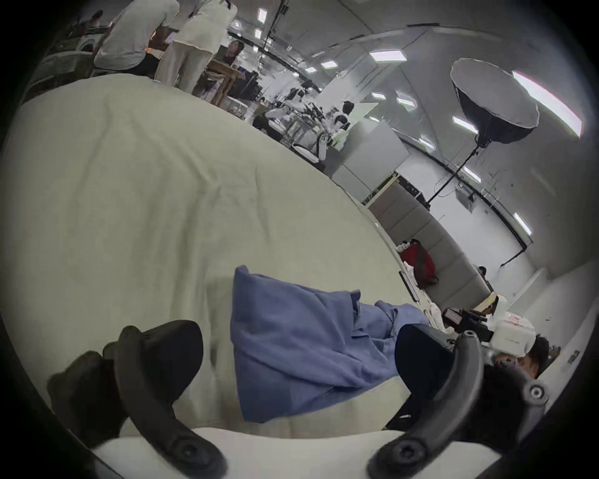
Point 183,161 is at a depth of 23.5 cm.
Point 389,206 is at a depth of 127.5 cm.
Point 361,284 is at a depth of 36.0 cm.
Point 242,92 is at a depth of 477.2 cm.
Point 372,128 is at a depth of 271.3 cm.
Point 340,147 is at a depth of 330.7 cm.
